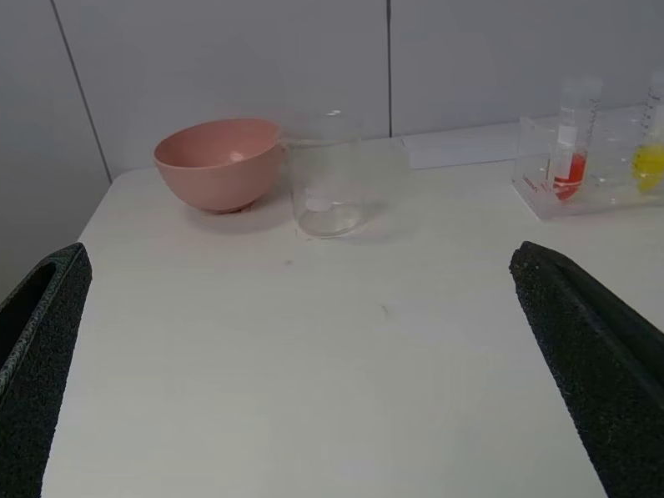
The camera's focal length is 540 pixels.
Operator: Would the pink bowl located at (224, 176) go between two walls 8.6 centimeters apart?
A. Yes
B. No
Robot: B
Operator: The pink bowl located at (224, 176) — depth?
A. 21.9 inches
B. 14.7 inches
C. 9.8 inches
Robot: A
